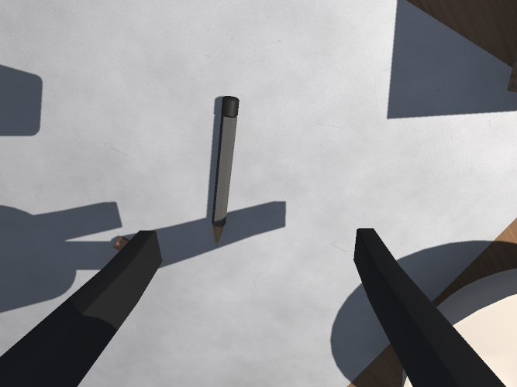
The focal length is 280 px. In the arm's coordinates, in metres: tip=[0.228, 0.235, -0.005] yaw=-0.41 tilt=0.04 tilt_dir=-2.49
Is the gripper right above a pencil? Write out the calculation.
Pencil: at (224, 163)
Where the gripper would land: (264, 196)
Offset right in the picture ≈ -0.023 m
Offset up in the picture ≈ 0.027 m
Picture right, in the arm's axes = (cos(yaw), sin(yaw)) = (cos(-0.41), sin(-0.41)) = (0.917, -0.399)
Picture up, in the arm's axes = (-sin(yaw), cos(yaw)) = (0.399, 0.917)
Move = offset right · picture right + offset up · picture up = -0.023 · (0.917, -0.399) + 0.027 · (0.399, 0.917) = (-0.010, 0.034) m
Goal = tip + move = (0.228, 0.235) + (-0.010, 0.034) = (0.218, 0.269) m
Distance to move = √((-0.010)² + 0.034²) = 0.035 m
Lined up (within 0.02 m)? 0.035 ≥ 0.02, so no
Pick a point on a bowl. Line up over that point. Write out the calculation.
Bowl: at (511, 324)
Where the gripper would land: (264, 196)
Offset right in the picture ≈ 0.199 m
Offset up in the picture ≈ -0.117 m
Picture right, in the arm's axes = (cos(yaw), sin(yaw)) = (cos(-0.41), sin(-0.41)) = (0.917, -0.399)
Picture up, in the arm's axes = (-sin(yaw), cos(yaw)) = (0.399, 0.917)
Move = offset right · picture right + offset up · picture up = 0.199 · (0.917, -0.399) + (-0.117) · (0.399, 0.917) = (0.136, -0.187) m
Goal = tip + move = (0.228, 0.235) + (0.136, -0.187) = (0.364, 0.048) m
Distance to move = √(0.136² + (-0.187)²) = 0.231 m
Lined up to begin with (within 0.02 m)? 0.231 ≥ 0.02, so no
